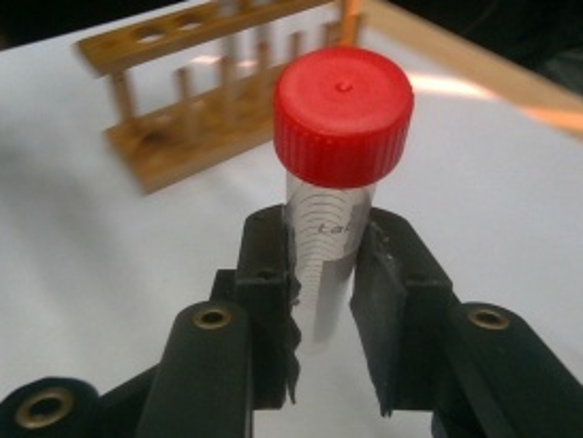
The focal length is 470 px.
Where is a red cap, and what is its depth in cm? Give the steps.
Position in the image: (344, 90)
Opposite edges: (343, 48), (343, 186)
Apparent span = 186 - 48 = 138 px
Actual span ≈ 1.7 cm
Distance from the camera = focal length * actual span / apparent span = 470 * 1.7 / 138 = 5.8 cm
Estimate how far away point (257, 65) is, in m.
0.320
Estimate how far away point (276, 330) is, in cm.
7.6
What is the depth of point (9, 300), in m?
0.261
